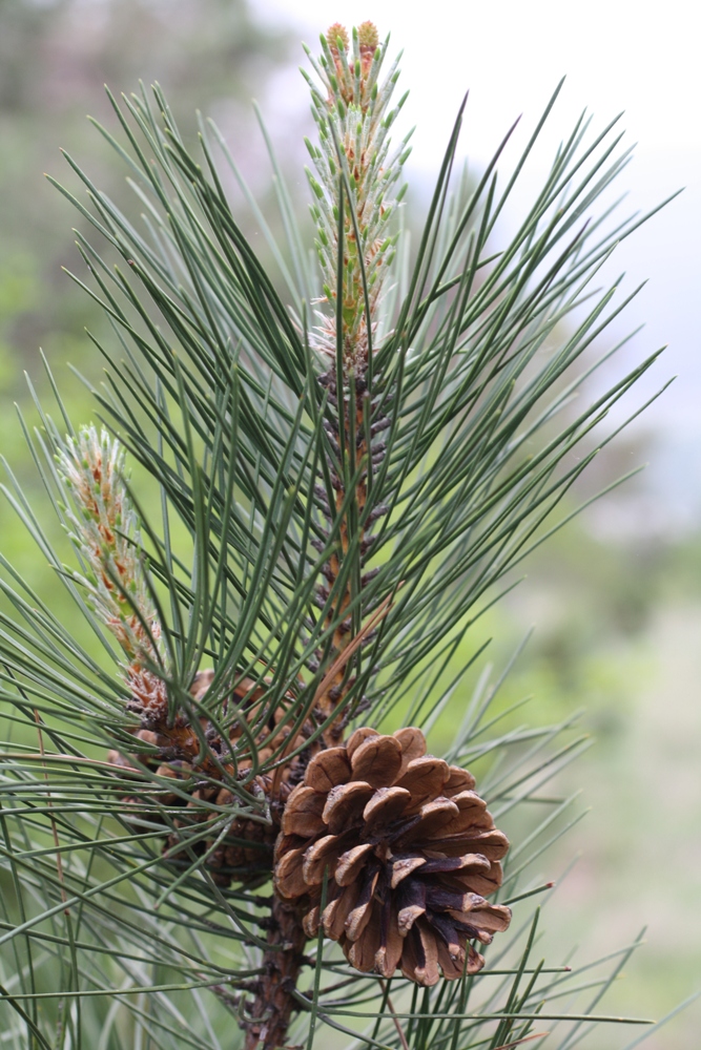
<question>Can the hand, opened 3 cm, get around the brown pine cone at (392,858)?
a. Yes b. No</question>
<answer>b</answer>
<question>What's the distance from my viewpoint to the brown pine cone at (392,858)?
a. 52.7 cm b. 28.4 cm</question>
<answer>b</answer>
